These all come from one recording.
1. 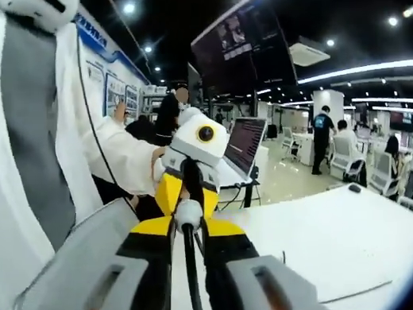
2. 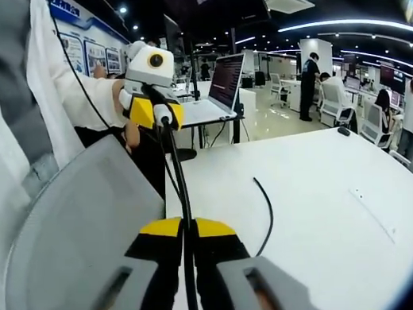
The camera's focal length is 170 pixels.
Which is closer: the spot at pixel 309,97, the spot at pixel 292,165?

The spot at pixel 292,165

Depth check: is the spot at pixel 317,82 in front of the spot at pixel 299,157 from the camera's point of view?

Nope

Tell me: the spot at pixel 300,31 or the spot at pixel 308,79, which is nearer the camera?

The spot at pixel 308,79

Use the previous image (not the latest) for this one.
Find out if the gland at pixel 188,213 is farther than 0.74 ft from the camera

Nope

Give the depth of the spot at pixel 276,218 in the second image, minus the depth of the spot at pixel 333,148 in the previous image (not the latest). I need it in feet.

-6 ft

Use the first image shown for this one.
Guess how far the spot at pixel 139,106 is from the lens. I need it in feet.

Around 13 ft

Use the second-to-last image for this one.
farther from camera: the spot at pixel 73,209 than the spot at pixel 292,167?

Nope

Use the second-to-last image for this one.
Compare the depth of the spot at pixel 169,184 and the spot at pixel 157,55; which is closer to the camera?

The spot at pixel 169,184

